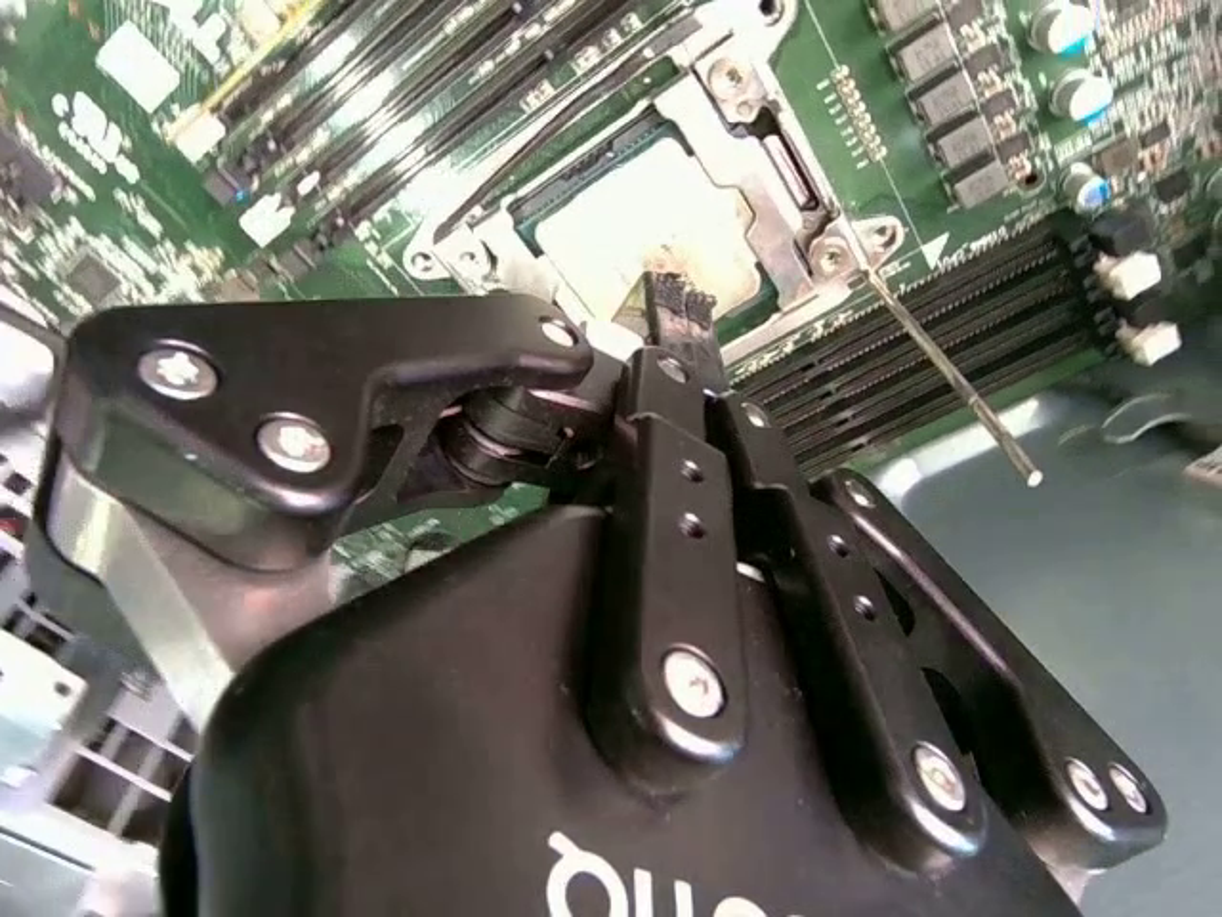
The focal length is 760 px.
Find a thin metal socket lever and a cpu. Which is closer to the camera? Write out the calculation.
Thin metal socket lever: pixel (955, 373), depth ≈ 14.9 cm
Cpu: pixel (631, 218), depth ≈ 17.1 cm
Compare the depths: 14.9 < 17.1
Answer: thin metal socket lever
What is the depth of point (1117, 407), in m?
0.186
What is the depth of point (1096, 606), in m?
0.162
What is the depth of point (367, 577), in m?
0.259
